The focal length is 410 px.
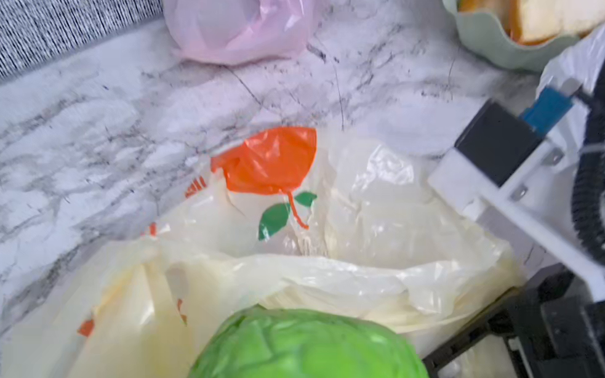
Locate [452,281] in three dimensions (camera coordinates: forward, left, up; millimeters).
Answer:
(188, -69, -41)

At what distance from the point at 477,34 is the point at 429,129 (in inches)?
4.47

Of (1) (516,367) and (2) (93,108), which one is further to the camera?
(2) (93,108)

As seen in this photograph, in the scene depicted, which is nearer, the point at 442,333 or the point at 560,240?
the point at 560,240

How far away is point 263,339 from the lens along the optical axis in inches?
3.28

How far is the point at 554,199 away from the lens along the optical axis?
17.7cm

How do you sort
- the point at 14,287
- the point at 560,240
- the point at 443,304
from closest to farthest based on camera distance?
the point at 560,240 → the point at 443,304 → the point at 14,287

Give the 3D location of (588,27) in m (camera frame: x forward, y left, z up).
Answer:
(0.432, -0.270, 0.138)

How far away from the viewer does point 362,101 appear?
44.5cm

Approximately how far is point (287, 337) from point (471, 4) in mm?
491

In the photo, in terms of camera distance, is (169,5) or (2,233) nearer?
(2,233)

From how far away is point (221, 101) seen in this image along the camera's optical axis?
437 mm

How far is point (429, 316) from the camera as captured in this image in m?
0.195

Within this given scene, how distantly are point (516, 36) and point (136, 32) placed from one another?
1.314 ft

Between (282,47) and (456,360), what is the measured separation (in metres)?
0.332

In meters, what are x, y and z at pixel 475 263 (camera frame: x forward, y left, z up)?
(0.191, -0.080, -0.034)

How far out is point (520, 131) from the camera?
0.183 m

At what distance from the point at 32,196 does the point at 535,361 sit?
38.9 cm

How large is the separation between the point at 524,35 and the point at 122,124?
0.393 meters

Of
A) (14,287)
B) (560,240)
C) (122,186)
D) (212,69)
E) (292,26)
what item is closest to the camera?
(560,240)

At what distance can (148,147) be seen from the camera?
0.397 metres

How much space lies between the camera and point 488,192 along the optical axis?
0.185 m

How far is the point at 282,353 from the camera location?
80 mm
